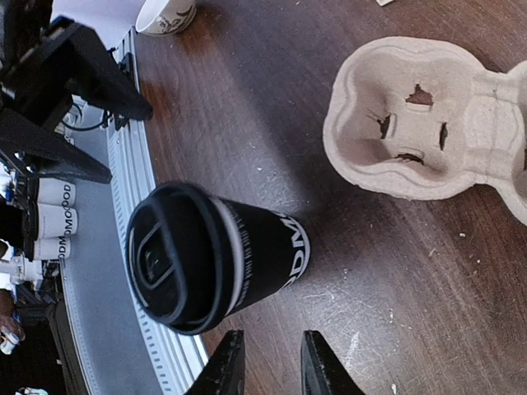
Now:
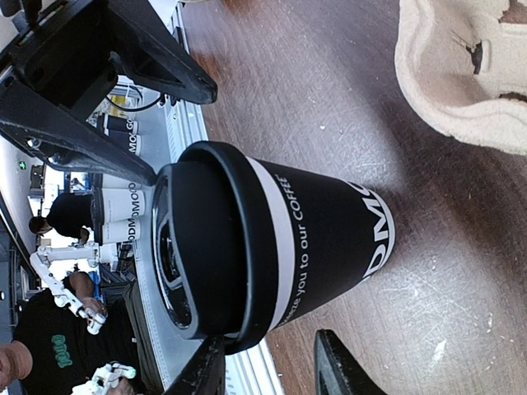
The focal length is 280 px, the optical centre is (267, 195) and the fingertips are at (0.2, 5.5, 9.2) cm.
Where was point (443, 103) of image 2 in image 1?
[353, 162]
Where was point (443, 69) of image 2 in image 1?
[357, 136]
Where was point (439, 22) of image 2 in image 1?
[359, 103]
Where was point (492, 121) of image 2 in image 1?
[385, 176]
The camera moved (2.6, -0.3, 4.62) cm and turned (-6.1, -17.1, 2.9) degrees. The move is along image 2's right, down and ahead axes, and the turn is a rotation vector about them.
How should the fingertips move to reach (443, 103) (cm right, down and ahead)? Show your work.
Match in image 1: (353, 162)
Lens distortion: too large to triangulate
Depth by eye ~ 9.5 cm
Right of the camera ~ 7.2 cm
Down from the camera ~ -3.8 cm
Offset = (right, down, depth) - fingertips = (7.2, -3.8, 9.5) - (0.2, 5.5, 9.2) = (7.0, -9.3, 0.3) cm
Would closing now pinch that exact spot? no
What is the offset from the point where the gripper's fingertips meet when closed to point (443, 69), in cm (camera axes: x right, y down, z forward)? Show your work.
Match in image 1: (357, 136)
Lens distortion: too large to triangulate
Depth by eye ~ 10.5 cm
Right of the camera ~ 8.3 cm
Down from the camera ~ -6.0 cm
Offset = (right, down, depth) - fingertips = (8.3, -6.0, 10.5) - (0.2, 5.5, 9.2) = (8.1, -11.5, 1.3) cm
Would closing now pinch that exact spot? no
